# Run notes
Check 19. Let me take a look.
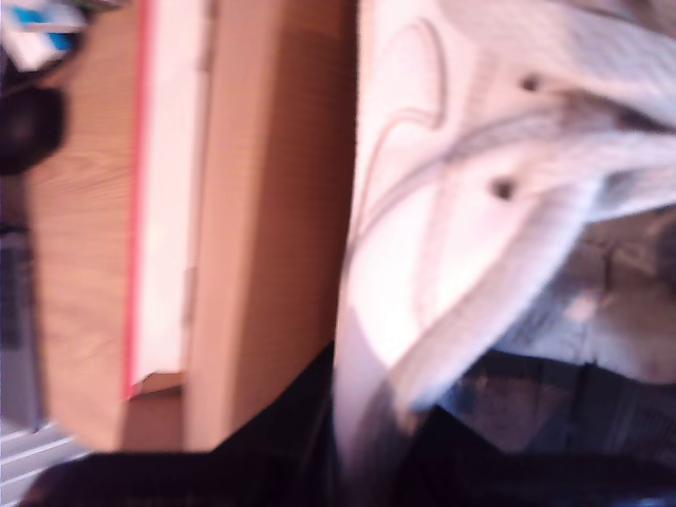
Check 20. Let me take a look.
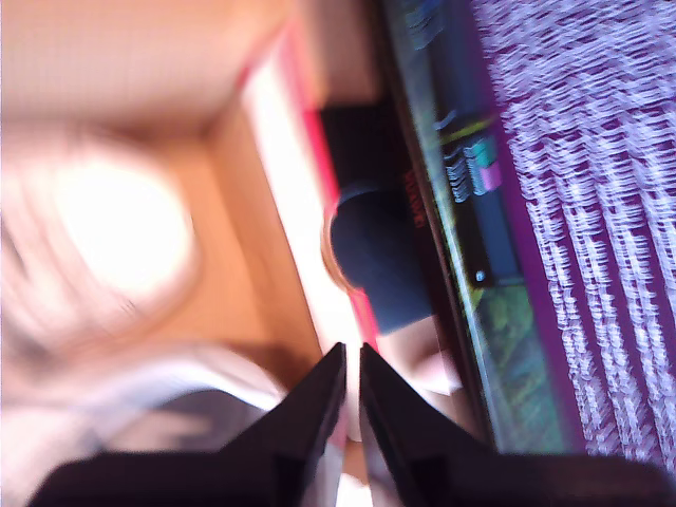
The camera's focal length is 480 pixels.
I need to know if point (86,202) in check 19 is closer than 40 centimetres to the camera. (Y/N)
N
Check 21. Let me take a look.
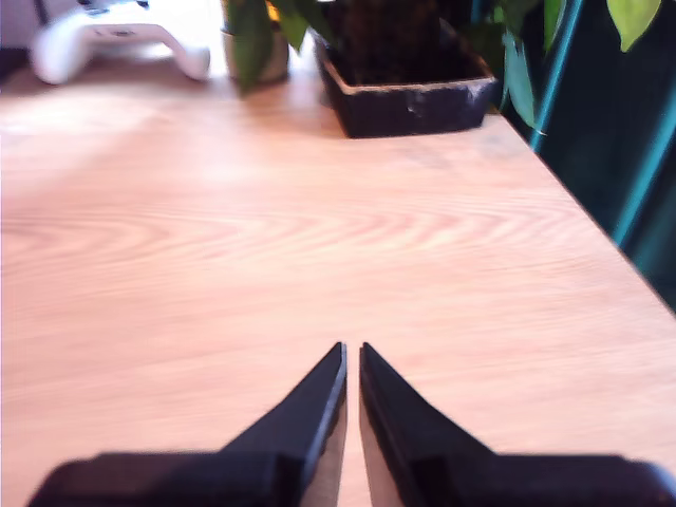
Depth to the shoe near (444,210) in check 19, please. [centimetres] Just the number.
8.4
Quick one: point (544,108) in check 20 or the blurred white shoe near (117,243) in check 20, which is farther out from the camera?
blurred white shoe near (117,243) in check 20
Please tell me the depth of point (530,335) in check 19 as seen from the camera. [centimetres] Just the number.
16.2
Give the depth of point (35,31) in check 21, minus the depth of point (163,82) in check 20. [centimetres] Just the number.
21.8
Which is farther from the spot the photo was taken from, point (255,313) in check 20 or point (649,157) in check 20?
point (255,313) in check 20
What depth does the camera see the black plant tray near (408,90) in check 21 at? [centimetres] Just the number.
36.6
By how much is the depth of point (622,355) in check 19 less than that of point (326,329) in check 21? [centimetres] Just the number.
8.7
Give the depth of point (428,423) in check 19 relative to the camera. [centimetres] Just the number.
8.7
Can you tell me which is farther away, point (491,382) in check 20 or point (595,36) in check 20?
point (491,382) in check 20
